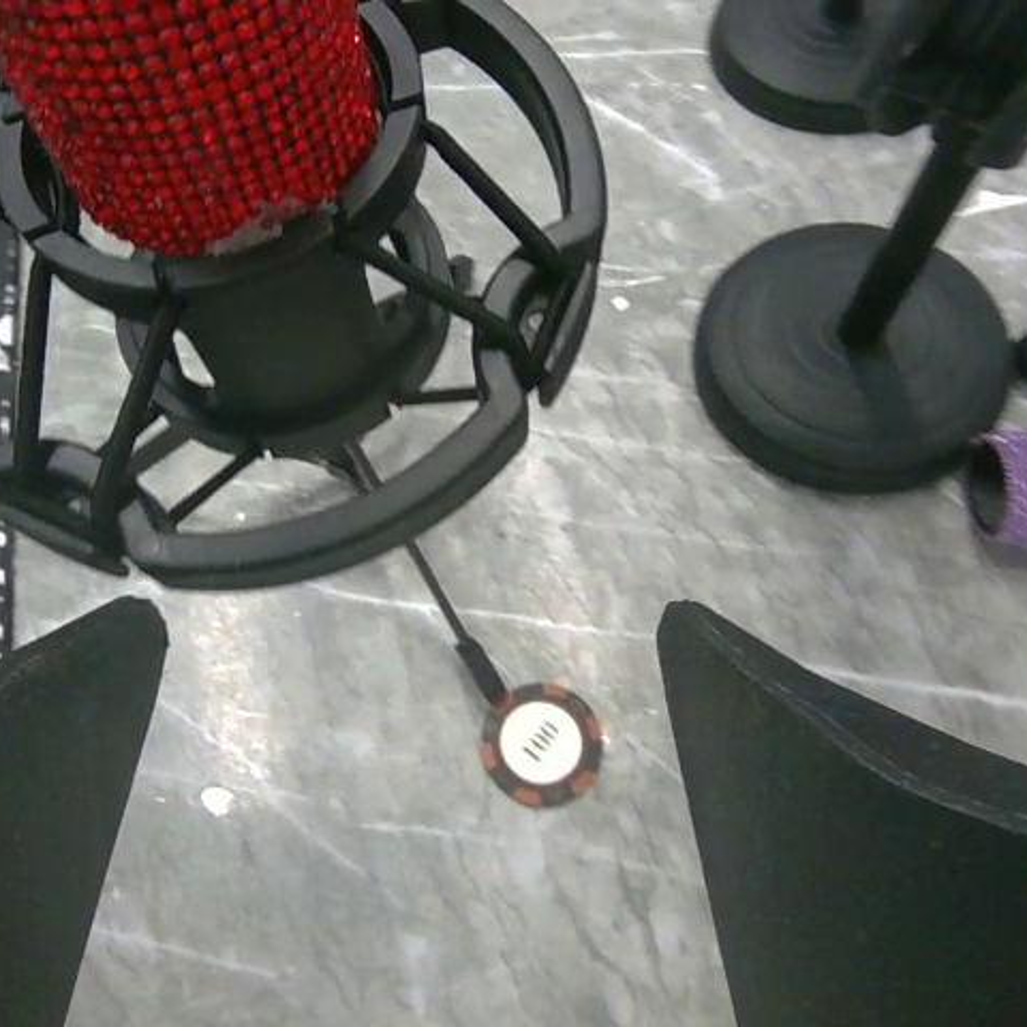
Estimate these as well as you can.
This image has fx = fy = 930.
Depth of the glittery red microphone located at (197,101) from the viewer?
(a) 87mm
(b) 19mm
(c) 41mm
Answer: (a)
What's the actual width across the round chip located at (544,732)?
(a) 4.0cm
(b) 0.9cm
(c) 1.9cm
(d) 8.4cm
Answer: (a)
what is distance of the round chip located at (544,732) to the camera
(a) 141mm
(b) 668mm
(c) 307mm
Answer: (c)
